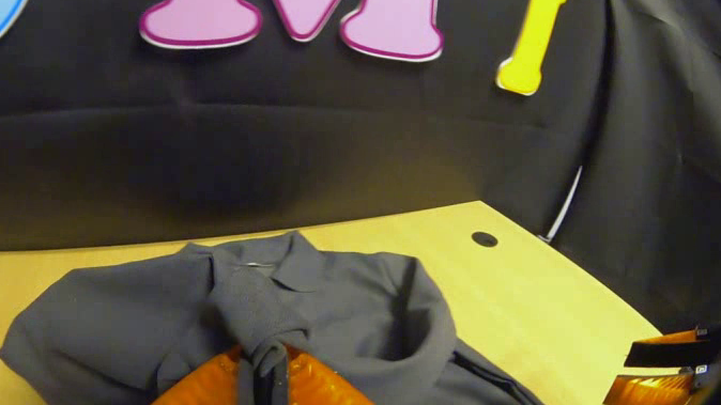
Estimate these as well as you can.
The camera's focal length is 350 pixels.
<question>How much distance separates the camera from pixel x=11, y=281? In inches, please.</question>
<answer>10.8 inches</answer>
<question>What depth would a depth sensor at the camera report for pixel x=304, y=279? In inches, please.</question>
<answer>17.0 inches</answer>
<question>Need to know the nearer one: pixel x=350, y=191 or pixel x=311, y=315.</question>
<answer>pixel x=311, y=315</answer>
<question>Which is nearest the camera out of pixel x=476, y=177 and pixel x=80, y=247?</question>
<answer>pixel x=80, y=247</answer>
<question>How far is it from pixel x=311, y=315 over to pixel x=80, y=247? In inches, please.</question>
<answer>14.3 inches</answer>
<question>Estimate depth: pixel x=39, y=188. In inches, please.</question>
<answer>11.0 inches</answer>
